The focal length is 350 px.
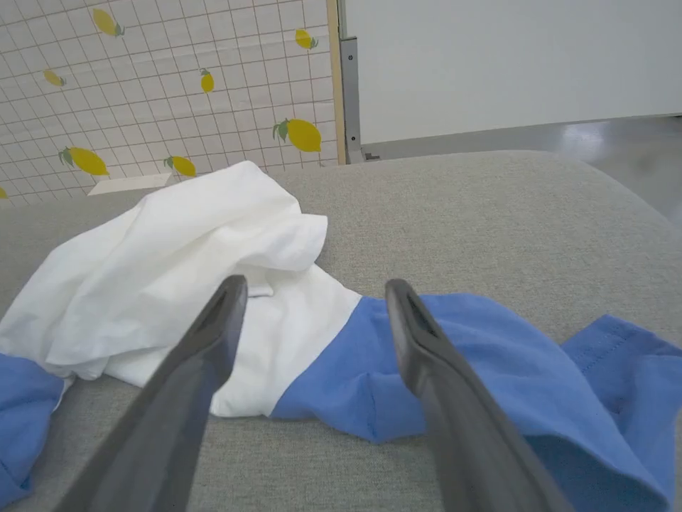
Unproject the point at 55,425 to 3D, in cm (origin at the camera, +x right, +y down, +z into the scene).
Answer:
(-17.4, 10.4, 19.3)

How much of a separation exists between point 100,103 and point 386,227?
84.2 cm

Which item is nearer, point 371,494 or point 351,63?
point 371,494

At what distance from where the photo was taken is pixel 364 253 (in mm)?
289

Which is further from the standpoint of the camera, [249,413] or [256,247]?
[256,247]

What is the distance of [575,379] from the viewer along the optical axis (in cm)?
16.4

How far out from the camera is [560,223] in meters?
0.325

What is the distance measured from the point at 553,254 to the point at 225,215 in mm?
253

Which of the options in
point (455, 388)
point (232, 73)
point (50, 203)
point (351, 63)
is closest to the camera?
point (455, 388)

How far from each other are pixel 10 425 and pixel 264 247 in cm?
16.5

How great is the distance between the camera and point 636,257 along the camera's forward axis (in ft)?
0.962

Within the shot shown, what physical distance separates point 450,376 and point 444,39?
102.8 cm

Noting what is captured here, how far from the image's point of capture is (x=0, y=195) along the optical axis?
91.1 cm

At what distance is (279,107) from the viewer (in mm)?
823

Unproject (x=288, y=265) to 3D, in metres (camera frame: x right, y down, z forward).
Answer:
(-0.035, 0.007, 0.236)

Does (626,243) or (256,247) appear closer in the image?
(256,247)

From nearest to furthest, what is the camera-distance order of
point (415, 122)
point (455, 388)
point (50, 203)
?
point (455, 388)
point (50, 203)
point (415, 122)

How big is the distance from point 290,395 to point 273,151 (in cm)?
80.2

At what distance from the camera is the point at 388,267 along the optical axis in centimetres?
27.6

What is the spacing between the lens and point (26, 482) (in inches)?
6.54

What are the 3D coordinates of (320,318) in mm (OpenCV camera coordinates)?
(-13, 40, 226)

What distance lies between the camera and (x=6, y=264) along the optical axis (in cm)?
30.8

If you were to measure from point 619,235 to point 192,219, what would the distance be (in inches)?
13.60
